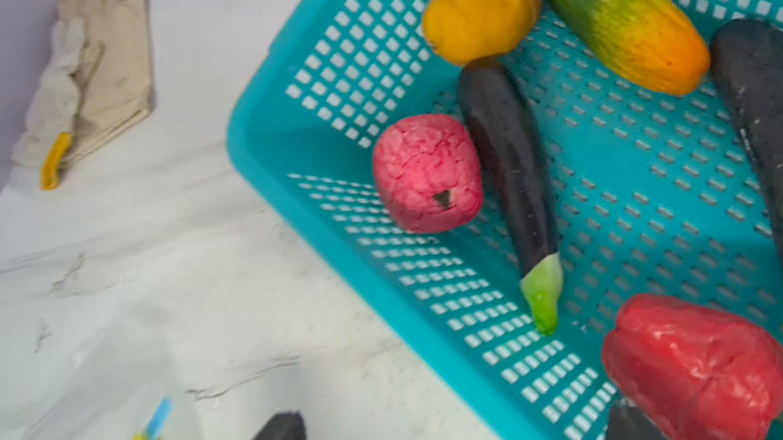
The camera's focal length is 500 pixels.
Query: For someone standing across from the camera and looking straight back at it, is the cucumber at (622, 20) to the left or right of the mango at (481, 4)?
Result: left
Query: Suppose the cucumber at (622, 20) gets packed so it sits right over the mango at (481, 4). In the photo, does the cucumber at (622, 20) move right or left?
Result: left
